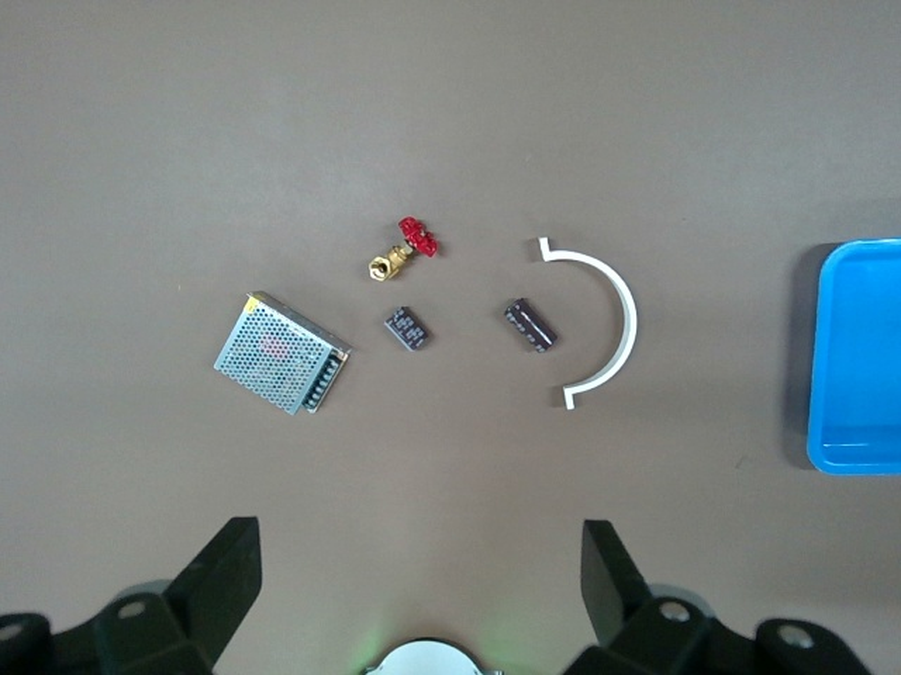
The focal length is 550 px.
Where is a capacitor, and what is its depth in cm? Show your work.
Position in the image: (531, 324)
Edge pixels: (511, 303), (551, 348)
Apparent size = √((551 − 511)² + (348 − 303)²) = 60 px
Actual size ≈ 6.8 cm
Distance = focal length × actual size / apparent size = 550 × 6.8 / 60 = 62.3 cm
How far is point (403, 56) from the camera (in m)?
0.590
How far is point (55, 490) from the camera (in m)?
0.719
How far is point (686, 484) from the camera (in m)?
0.663
